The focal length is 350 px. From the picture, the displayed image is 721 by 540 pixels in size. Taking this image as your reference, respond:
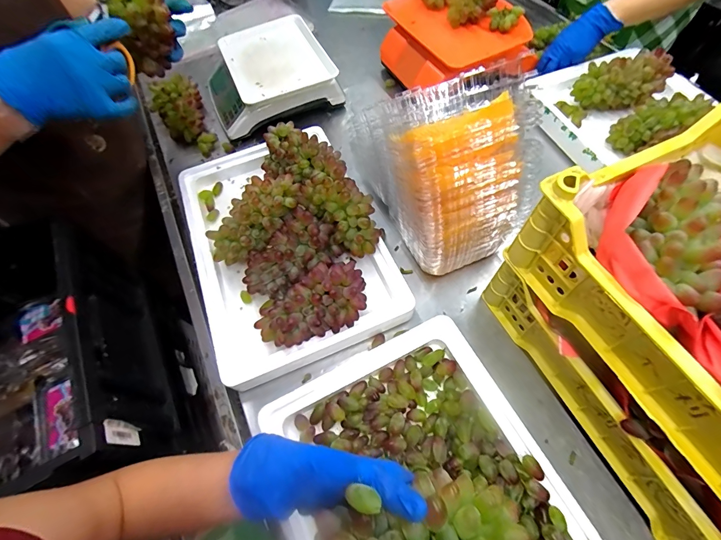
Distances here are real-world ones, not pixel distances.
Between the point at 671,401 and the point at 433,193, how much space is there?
317mm

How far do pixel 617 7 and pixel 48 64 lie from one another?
3.172 ft

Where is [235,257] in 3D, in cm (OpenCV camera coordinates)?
(-20.0, -2.0, 55.5)

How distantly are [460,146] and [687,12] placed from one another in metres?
0.847

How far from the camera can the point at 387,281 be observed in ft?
1.858

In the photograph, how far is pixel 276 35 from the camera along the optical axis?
2.573 feet

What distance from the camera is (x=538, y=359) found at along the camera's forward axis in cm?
49.4

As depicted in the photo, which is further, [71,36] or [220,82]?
[220,82]

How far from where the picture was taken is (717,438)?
291 mm

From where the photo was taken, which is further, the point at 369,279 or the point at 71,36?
the point at 369,279

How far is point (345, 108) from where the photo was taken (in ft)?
2.650

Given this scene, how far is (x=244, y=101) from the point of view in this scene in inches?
27.74

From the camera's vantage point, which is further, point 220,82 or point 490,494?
point 220,82

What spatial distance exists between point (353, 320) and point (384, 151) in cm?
25.2

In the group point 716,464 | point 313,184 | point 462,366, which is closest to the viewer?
point 716,464

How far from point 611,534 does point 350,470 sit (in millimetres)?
379

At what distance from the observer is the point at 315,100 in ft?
2.495

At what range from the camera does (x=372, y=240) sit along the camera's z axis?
1.793 ft

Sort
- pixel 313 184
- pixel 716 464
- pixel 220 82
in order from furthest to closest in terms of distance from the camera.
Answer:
pixel 220 82 → pixel 313 184 → pixel 716 464

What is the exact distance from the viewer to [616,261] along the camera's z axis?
1.049 ft

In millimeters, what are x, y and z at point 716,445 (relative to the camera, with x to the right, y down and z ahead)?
(303, 150, 294)

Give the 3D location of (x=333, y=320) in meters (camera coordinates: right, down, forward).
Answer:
(-0.038, 0.071, 0.491)

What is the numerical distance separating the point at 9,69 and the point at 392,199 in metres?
0.489
